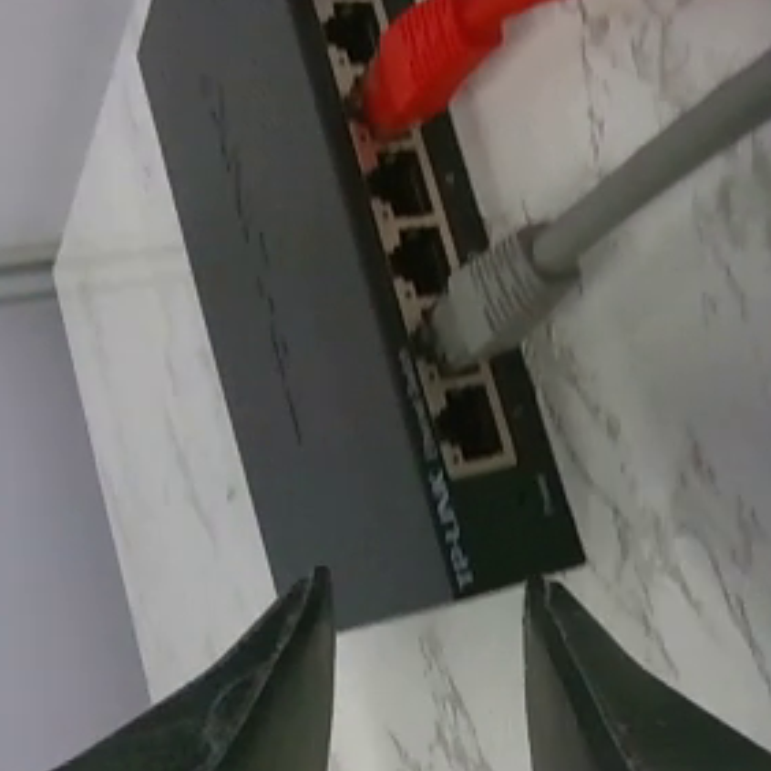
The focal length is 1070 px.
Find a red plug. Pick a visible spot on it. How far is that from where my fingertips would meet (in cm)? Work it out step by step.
Where the fingertips would meet: at (426, 603), depth ~ 14.9 cm
Red plug: at (436, 42), depth ~ 16.2 cm
Forward = object depth - fingertip depth = 16.2 - 14.9 = 1.3 cm
Right of the fingertips ~ 0.1 cm
Down from the fingertips ~ -8.3 cm
Total distance = sqrt(forward**2 + right**2 + down**2) = sqrt(1.3**2 + 0.1**2 + (-8.3)**2) = 8.4 cm
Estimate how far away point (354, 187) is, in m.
0.182
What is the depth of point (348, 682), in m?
0.305
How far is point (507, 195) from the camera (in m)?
0.182
